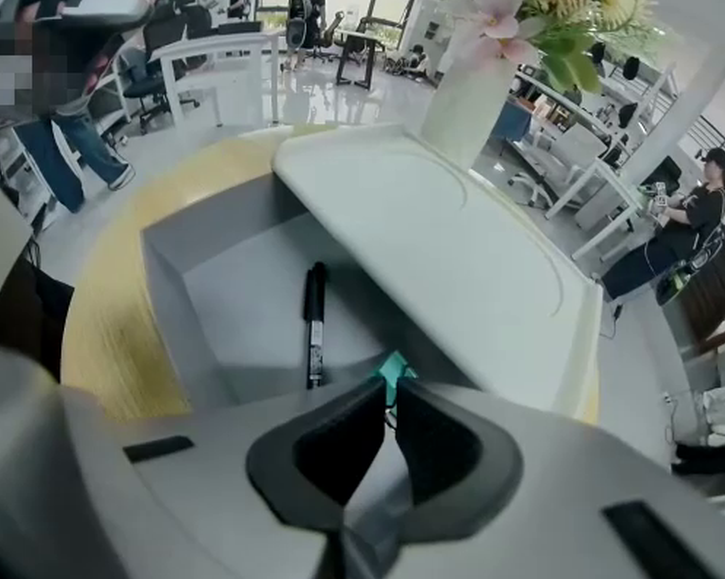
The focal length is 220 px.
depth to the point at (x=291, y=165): 13.4 centimetres
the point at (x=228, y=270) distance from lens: 16.5 centimetres
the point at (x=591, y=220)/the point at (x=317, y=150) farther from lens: the point at (x=591, y=220)
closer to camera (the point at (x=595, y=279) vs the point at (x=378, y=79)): the point at (x=595, y=279)
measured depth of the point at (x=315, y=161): 14.0 centimetres
